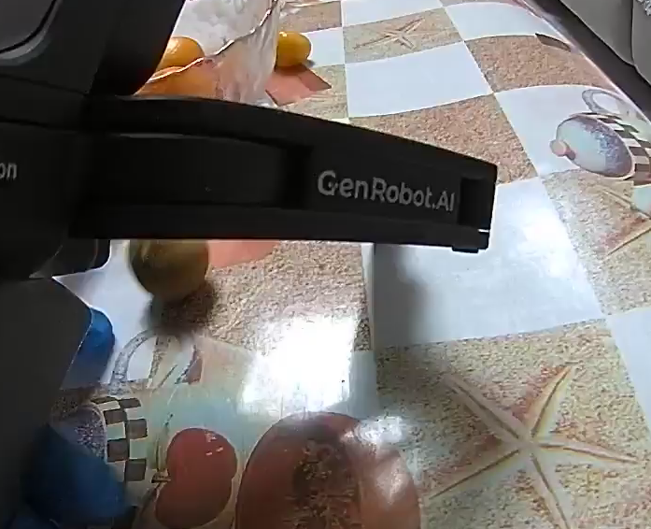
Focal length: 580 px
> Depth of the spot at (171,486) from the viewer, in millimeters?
Approximately 127 mm.
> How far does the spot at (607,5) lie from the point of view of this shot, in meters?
Maybe 1.259 m.
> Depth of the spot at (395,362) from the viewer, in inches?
Depth: 5.6 in.
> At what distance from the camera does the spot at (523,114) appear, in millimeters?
The depth is 220 mm.
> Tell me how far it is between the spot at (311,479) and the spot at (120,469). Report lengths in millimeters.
51 mm
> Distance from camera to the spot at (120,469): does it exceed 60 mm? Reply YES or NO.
YES
